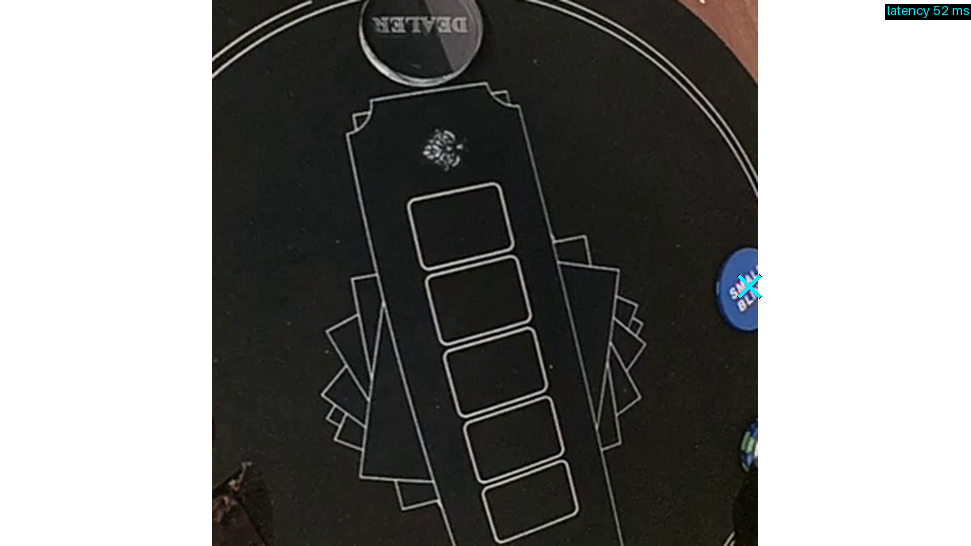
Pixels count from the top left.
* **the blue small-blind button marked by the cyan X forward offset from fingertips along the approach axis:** 8 inches
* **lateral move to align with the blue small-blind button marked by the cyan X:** Right 6 inches
